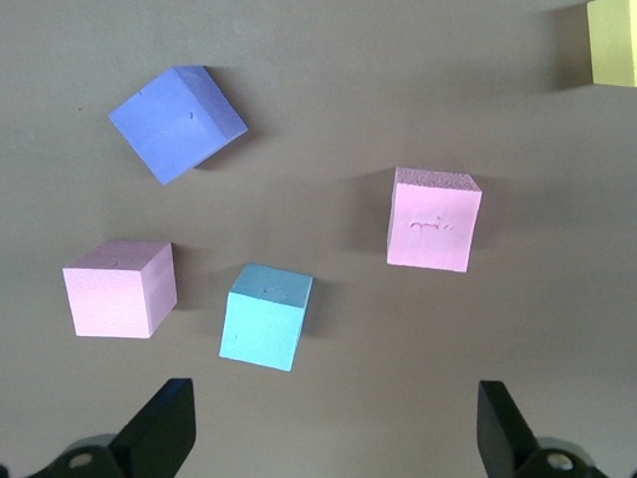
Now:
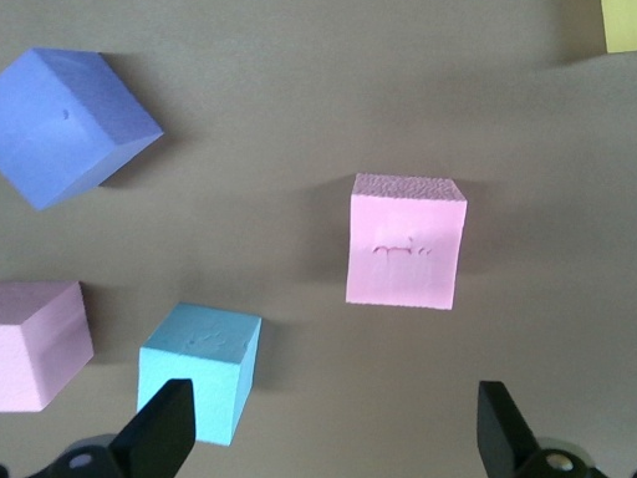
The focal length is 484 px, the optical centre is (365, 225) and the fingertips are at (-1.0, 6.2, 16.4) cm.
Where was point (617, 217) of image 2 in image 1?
[596, 209]
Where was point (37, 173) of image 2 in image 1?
[166, 157]
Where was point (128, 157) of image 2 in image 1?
[221, 147]
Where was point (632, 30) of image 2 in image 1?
[610, 70]
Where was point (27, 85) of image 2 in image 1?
[166, 93]
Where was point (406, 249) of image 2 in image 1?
[435, 225]
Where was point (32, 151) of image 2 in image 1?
[164, 141]
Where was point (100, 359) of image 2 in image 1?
[182, 305]
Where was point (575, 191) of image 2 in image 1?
[564, 187]
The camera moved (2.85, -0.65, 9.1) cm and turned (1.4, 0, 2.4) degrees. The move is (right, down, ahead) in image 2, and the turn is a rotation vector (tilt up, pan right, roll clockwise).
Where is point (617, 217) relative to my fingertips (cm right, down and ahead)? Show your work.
Same point in image 1: (596, 209)
Lens distortion: small
Corrected for the turn = (596, 209) rotated by (-1.4, 0, -2.4) degrees = (595, 211)
Parallax in x = 595 − 617 = -22 px
Pixels from centre = 595 − 365 = 230 px
Depth = (focal length × move right − pixels from centre × move ahead) / parallax = (484 × 2.85 − 230 × 9.1) / (-22) = (1379.4 − 2093) / (-22) = -713.6 / (-22) = 32.4 cm
Right of the camera ≈ 17.1 cm
Down from the camera ≈ -0.6 cm
Offset = (right, down, depth) − fingertips = (17.1, -0.6, 32.4) − (-1.0, 6.2, 16.4) = (18.1, -6.8, 16.0) cm
Would closing now pinch that exact spot? no
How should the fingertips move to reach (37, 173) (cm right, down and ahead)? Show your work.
Same point in image 1: (166, 157)
Lens distortion: small
Corrected for the turn = (166, 157) rotated by (-1.4, 0, -2.4) degrees = (164, 177)
Parallax in x = 164 − 37 = 127 px
Pixels from centre = 164 − 365 = -201 px
Depth = (focal length × move right − pixels from centre × move ahead) / parallax = (484 × 2.85 − (-201) × 9.1) / 127 = (1379.4 − (-1829.1)) / 127 = 3208.5 / 127 = 25.3 cm
Right of the camera ≈ -17.4 cm
Down from the camera ≈ -2.7 cm
Offset = (right, down, depth) − fingertips = (-17.4, -2.7, 25.3) − (-1.0, 6.2, 16.4) = (-16.4, -8.9, 8.9) cm
Would closing now pinch that exact spot? no
